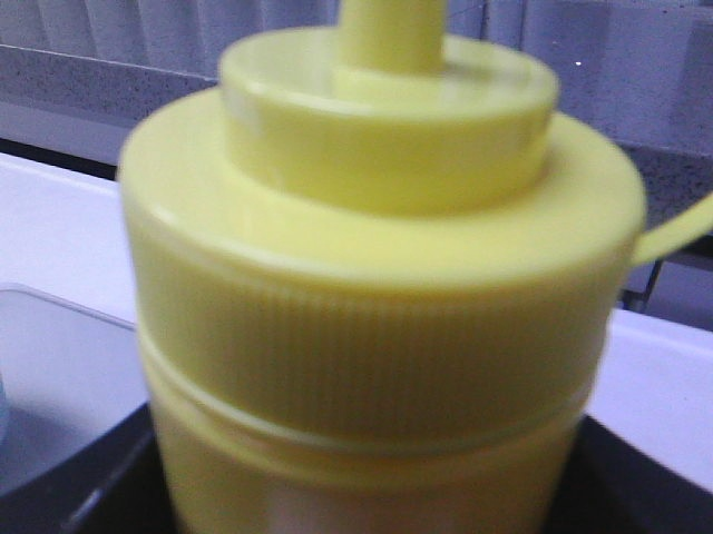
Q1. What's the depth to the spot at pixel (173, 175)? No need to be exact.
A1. 6 centimetres

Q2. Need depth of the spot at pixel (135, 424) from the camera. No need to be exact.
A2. 8 centimetres

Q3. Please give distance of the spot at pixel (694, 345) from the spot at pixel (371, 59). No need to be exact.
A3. 29 centimetres

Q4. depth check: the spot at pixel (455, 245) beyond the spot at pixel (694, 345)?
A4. No

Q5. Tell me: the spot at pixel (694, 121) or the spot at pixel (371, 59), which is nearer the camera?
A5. The spot at pixel (371, 59)

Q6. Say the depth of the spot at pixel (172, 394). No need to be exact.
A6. 6 centimetres

